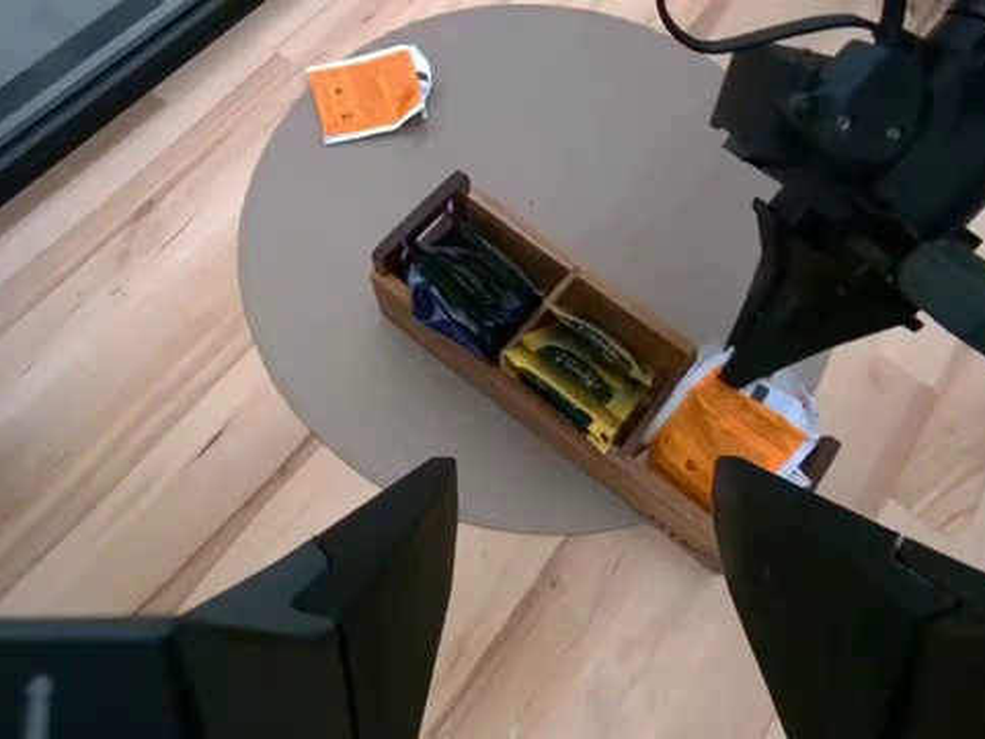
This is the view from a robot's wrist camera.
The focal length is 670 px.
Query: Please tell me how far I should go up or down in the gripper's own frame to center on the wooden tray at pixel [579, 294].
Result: It's 2.7 centimetres down.
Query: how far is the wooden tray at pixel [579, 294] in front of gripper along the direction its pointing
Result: 25.9 centimetres along the approach axis.
